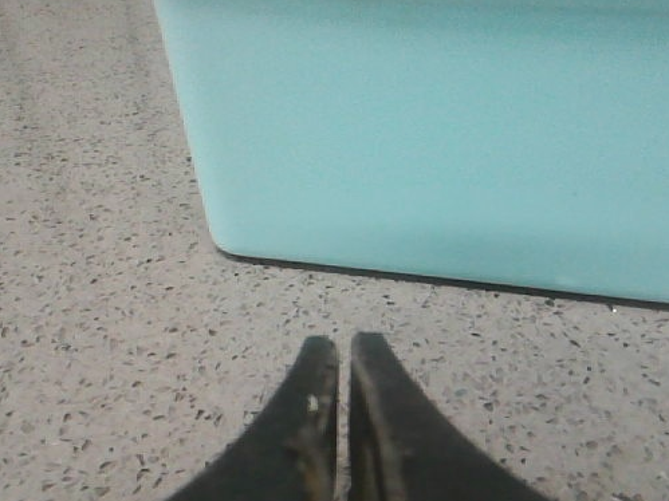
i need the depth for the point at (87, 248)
219 millimetres
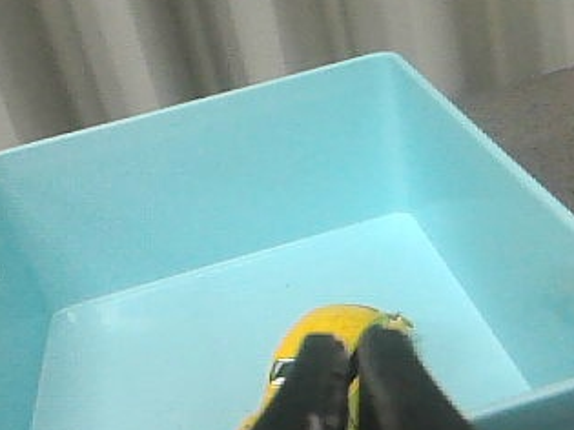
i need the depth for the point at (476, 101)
706 millimetres
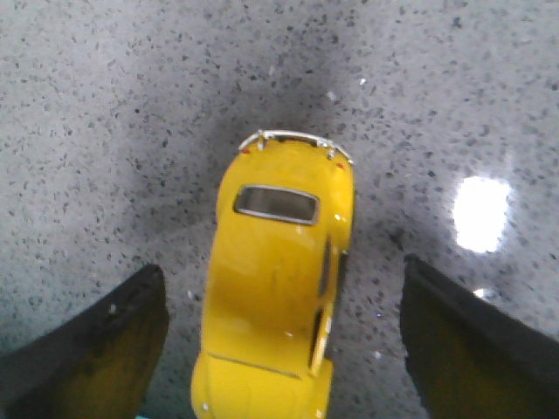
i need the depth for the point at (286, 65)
159 millimetres
